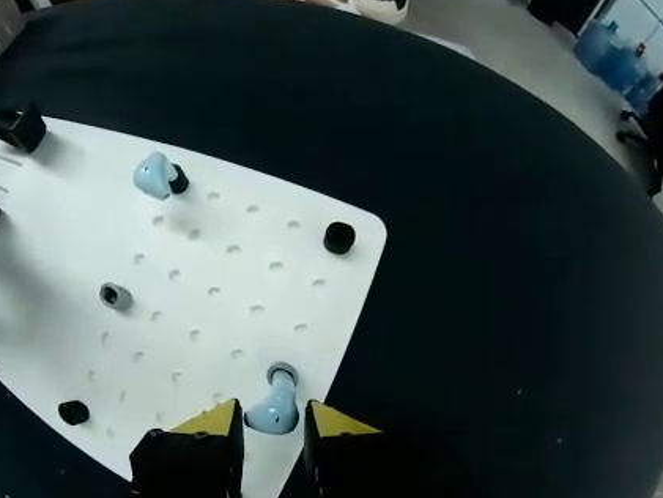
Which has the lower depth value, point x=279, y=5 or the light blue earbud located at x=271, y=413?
light blue earbud located at x=271, y=413

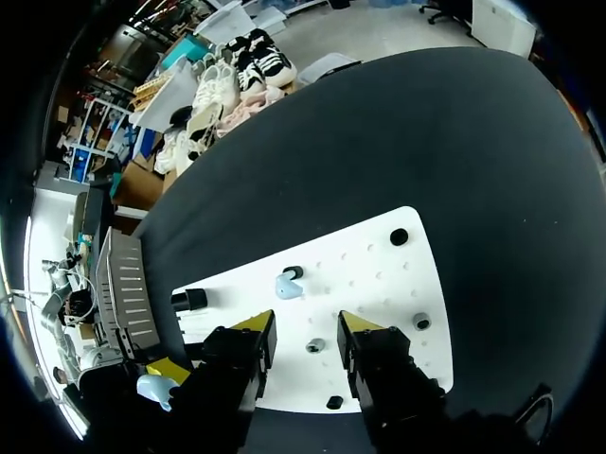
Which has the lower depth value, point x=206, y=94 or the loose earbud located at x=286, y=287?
loose earbud located at x=286, y=287

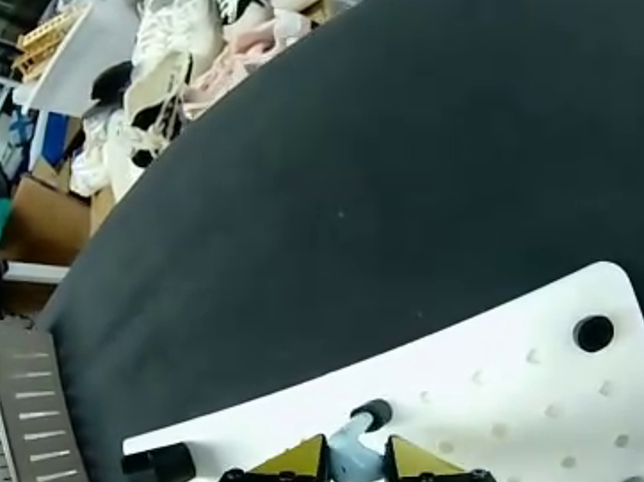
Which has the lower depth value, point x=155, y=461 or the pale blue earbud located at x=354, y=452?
pale blue earbud located at x=354, y=452

